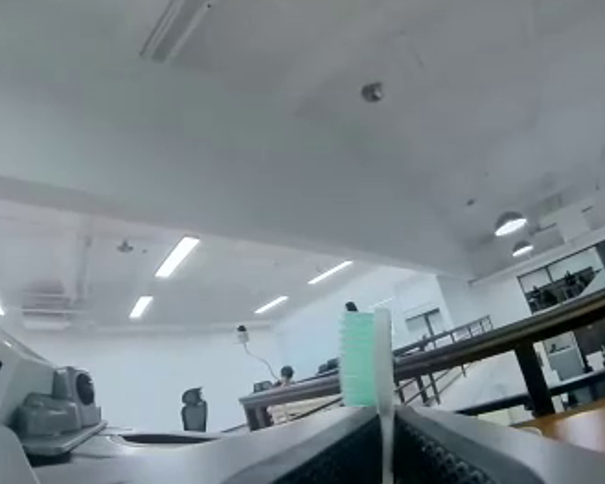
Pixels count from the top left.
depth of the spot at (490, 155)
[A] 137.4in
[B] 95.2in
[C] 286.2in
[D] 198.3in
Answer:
[A] 137.4in
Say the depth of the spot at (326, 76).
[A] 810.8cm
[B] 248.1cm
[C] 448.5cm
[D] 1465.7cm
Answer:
[B] 248.1cm
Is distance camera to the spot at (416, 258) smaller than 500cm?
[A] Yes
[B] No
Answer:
[A] Yes
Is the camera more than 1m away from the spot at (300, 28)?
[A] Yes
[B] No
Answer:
[A] Yes
